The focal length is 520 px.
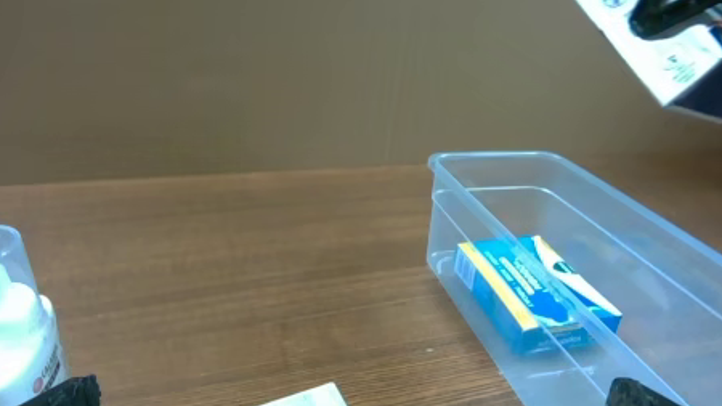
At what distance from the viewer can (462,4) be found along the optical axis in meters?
0.595

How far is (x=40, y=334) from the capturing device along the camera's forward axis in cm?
21.9

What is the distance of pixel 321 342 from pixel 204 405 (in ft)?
0.301

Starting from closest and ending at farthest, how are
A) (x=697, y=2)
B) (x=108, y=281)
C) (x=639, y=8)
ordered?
(x=697, y=2), (x=639, y=8), (x=108, y=281)

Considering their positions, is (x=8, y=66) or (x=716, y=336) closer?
(x=716, y=336)

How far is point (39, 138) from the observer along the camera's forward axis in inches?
20.56

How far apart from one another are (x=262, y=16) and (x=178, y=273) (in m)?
0.275

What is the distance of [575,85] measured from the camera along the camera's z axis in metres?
0.698

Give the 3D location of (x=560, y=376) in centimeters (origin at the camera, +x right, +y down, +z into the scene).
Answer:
(11.2, 9.7, 28.9)

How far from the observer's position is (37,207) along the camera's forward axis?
500 millimetres

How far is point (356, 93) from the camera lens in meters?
0.608

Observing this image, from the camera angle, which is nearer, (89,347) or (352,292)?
(89,347)

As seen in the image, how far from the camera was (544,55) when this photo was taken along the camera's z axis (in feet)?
2.169

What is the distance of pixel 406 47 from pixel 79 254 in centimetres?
40.0

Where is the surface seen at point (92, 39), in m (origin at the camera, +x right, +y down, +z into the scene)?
(-0.257, -0.156, 0.497)

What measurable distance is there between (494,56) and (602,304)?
14.31 inches

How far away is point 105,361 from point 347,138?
1.246 feet

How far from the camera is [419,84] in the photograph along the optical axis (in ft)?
2.054

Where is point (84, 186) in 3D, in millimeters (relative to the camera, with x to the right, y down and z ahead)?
(-292, -17, 546)

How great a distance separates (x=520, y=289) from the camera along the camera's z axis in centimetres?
34.7

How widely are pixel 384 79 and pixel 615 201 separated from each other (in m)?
0.303

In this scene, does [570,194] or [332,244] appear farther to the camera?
[332,244]

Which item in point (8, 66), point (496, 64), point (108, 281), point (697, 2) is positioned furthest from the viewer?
point (496, 64)
